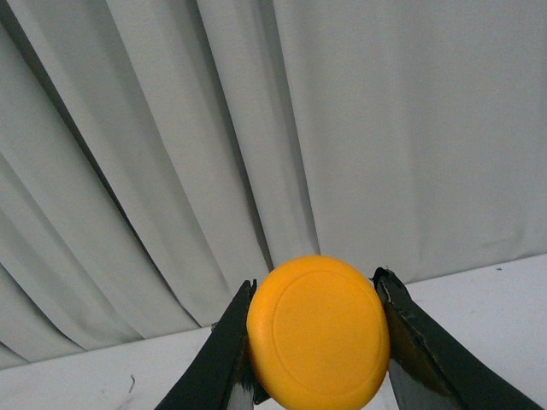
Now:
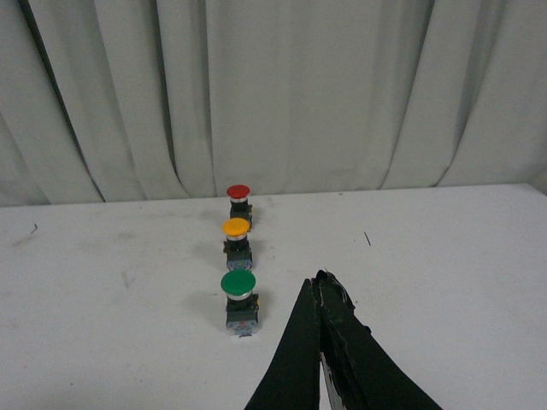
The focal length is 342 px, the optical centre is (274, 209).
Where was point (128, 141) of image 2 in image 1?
[217, 262]
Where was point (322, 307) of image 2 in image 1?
on the gripper
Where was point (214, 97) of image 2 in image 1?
[314, 191]
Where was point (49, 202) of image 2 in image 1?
[142, 337]
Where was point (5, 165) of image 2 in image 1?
[91, 309]
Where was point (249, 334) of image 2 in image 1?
out of view
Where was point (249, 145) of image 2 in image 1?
[367, 235]
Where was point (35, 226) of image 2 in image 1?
[132, 379]
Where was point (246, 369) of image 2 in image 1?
out of view
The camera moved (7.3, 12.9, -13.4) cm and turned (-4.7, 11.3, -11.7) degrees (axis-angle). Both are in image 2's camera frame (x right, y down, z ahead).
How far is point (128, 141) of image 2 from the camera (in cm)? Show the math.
Match in image 1: (217, 262)
Lens distortion: small
Corrected for the turn = (217, 262) rotated by (4.7, -11.3, 11.7) degrees = (138, 216)
Disparity in y = 216 − 141 = 75 px
Pixels from centre = 216 − 209 = 7 px
Depth = (focal length × move down − pixels from centre × move ahead) / disparity = (342 × 12.9 − 7 × (-13.4)) / 75 = (4411.8 − (-93.8)) / 75 = 4505.6 / 75 = 60.1 cm
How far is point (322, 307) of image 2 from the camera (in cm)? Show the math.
Match in image 1: it moves with the camera, so can't triangulate
Estimated depth ≈ 8.3 cm
